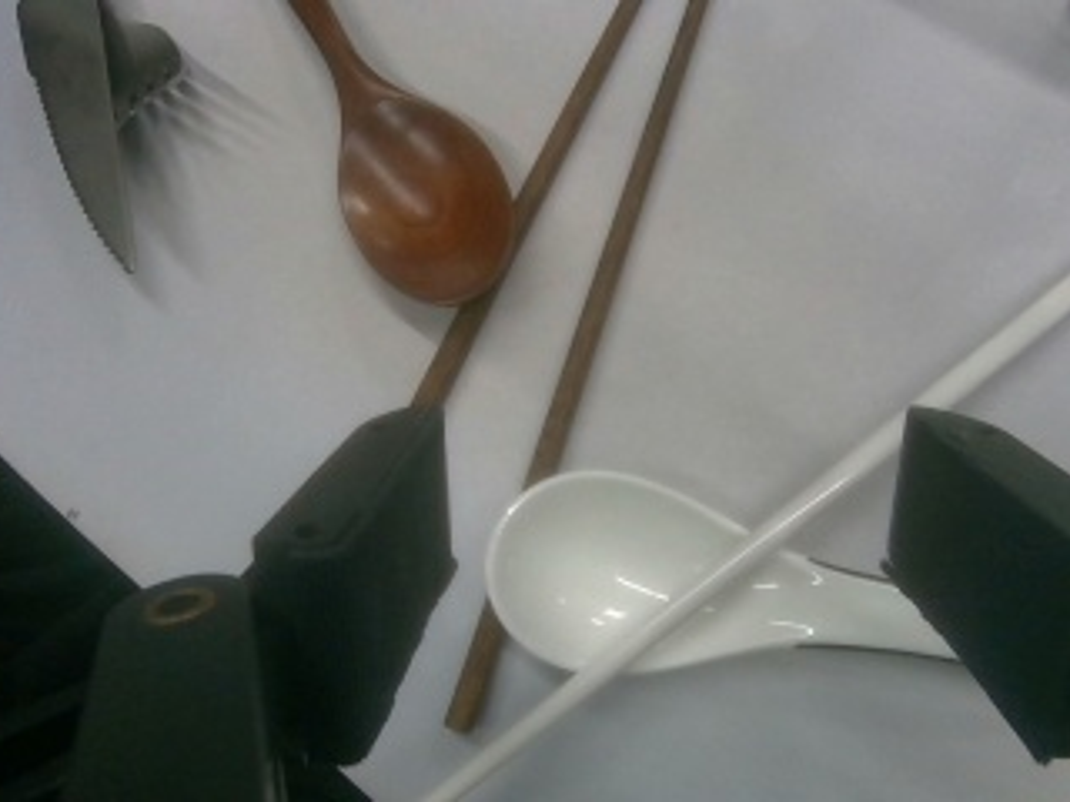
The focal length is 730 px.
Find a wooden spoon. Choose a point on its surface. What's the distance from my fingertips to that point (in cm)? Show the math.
Where the fingertips would meet: at (661, 456), depth ≈ 11.2 cm
Wooden spoon: at (426, 198), depth ≈ 17.3 cm
Forward = object depth − fingertip depth = 17.3 − 11.2 = 6.1 cm
Right of the fingertips ≈ -5.1 cm
Down from the fingertips ≈ -5.7 cm
Distance = √(forward² + right² + down²) = √(6.1² + (-5.1)² + (-5.7)²) = 9.8 cm
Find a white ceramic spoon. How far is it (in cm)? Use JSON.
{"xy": [606, 543], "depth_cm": 15.9}
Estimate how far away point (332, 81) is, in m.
0.206
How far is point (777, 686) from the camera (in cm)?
16.1
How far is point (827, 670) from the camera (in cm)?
16.1
